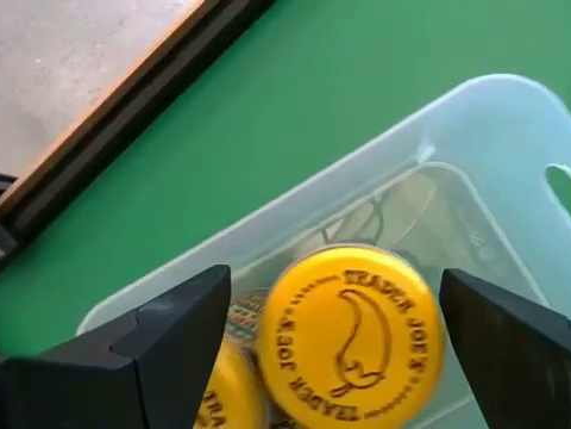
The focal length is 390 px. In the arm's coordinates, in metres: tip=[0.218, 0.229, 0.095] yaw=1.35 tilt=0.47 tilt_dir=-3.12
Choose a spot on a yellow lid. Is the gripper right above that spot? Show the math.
Yellow lid: at (351, 336)
Going straight down, the gripper lands at: (336, 285)
Gap right in the image ≈ 0.005 m
Gap up in the image ≈ -0.011 m
Image right, in the arm's axes = (cos(yaw), sin(yaw)) = (cos(1.35), sin(1.35)) = (0.219, 0.976)
Image up, in the arm's axes = (-sin(yaw), cos(yaw)) = (-0.976, 0.219)
Move = gap right × image right + gap up × image up = 0.005 × (0.219, 0.976) + (-0.011) × (-0.976, 0.219) = (0.012, 0.002) m
Target = tip + move = (0.218, 0.229) + (0.012, 0.002) = (0.230, 0.231) m
Length of the move = √(0.012² + 0.002²) = 0.012 m
Lined up (within 0.02 m)? 0.012 < 0.02, so yes
